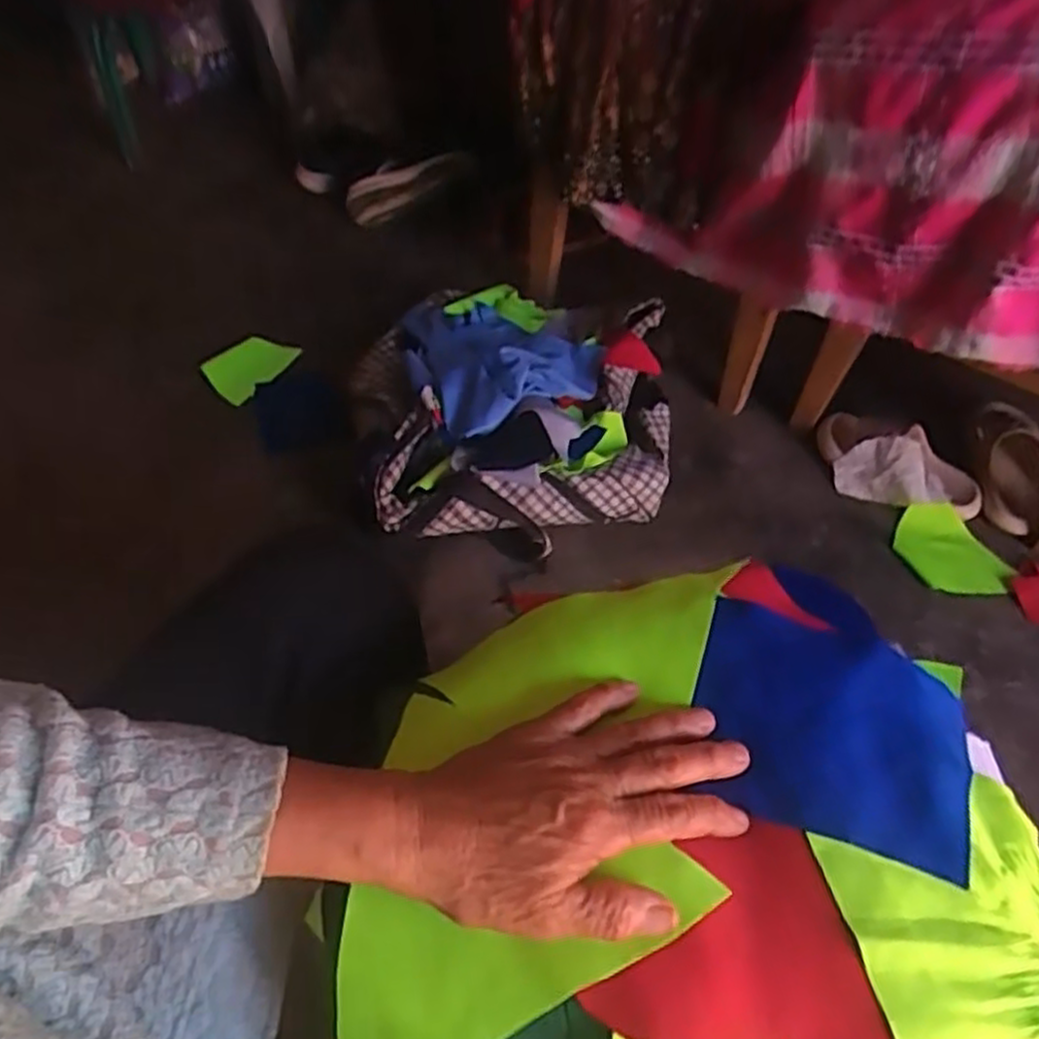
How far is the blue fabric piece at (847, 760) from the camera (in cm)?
40.5
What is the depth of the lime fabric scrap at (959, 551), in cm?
102.0
